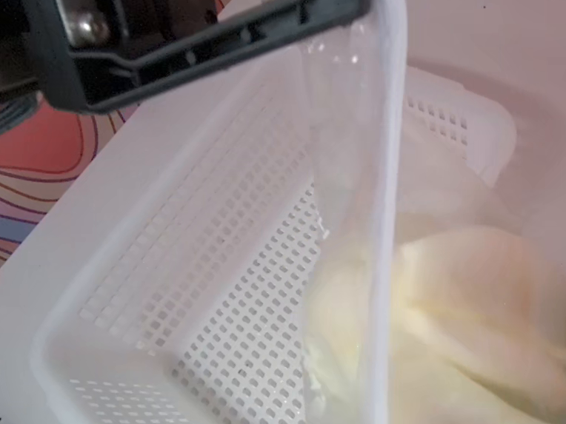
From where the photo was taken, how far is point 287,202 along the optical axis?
0.531 m

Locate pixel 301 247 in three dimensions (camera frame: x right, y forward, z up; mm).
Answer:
(21, 500, -35)

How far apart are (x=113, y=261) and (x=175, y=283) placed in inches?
2.18

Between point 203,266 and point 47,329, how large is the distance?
0.131 meters

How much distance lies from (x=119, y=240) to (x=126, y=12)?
33.4 cm

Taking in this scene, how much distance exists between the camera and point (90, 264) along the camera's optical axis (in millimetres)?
453

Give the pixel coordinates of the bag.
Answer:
[524, 396]

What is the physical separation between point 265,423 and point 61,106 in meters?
0.330

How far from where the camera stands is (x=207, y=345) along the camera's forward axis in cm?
48.3

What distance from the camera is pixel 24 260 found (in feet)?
2.250

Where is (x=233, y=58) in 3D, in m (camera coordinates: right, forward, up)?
(-0.010, 0.137, 0.034)

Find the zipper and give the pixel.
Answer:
(384, 259)

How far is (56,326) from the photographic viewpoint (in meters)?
0.440

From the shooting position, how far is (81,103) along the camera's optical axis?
0.485 feet

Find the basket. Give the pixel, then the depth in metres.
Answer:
(54, 381), 0.406 metres

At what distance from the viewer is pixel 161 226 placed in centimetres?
47.1

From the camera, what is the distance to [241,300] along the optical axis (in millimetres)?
492

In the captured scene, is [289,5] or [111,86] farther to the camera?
[111,86]
